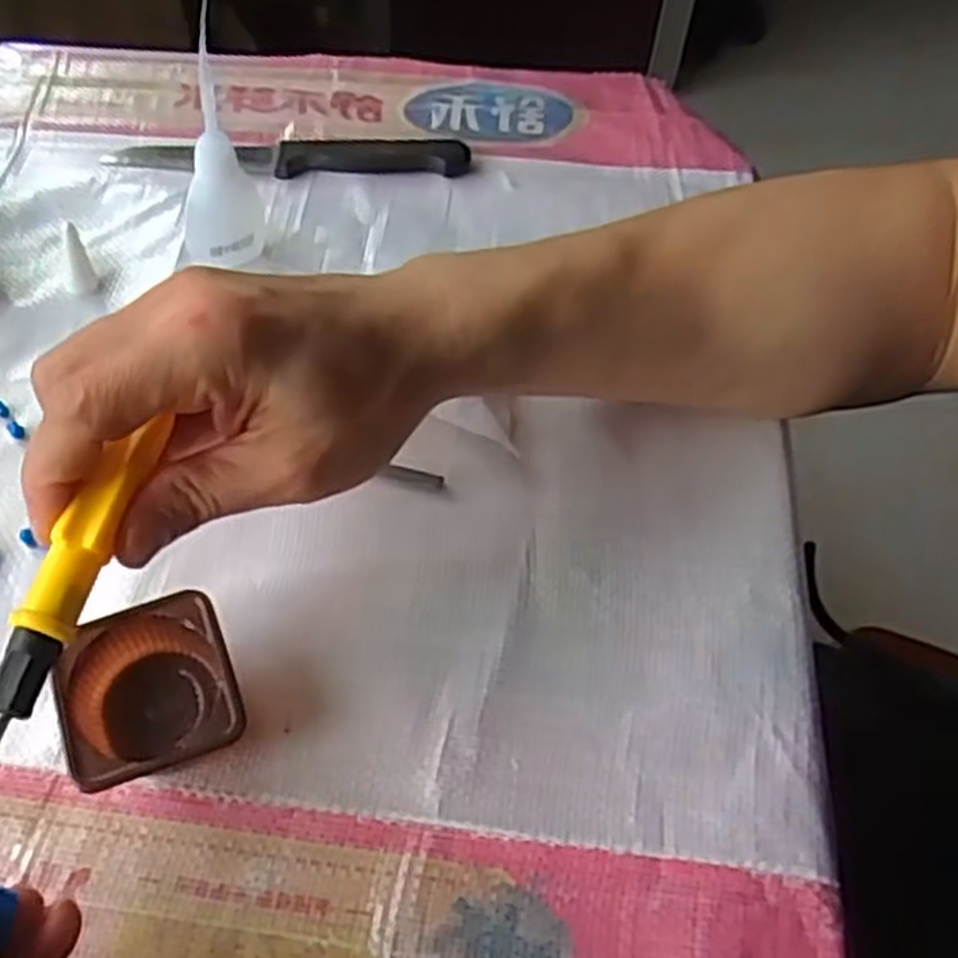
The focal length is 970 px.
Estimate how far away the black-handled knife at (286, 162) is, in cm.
47.5
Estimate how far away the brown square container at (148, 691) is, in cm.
31.0
